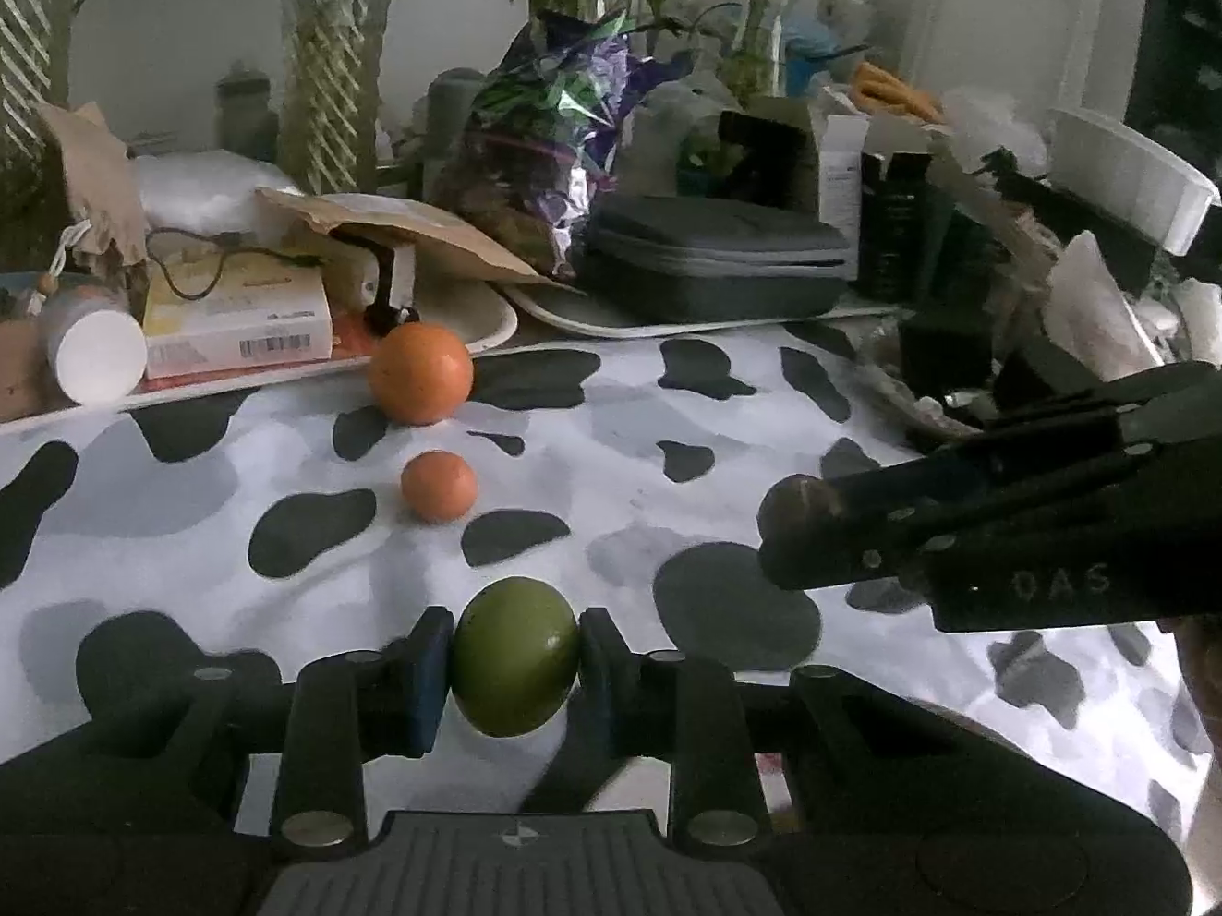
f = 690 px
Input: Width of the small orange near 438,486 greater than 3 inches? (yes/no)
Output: No.
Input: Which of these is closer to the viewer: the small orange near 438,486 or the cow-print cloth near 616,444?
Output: small orange
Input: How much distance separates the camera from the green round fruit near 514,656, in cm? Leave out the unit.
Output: 13.5
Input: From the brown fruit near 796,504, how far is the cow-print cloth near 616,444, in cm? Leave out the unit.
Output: 16.6
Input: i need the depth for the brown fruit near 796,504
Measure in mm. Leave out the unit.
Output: 181
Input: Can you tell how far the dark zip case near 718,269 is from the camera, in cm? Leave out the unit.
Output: 43.1
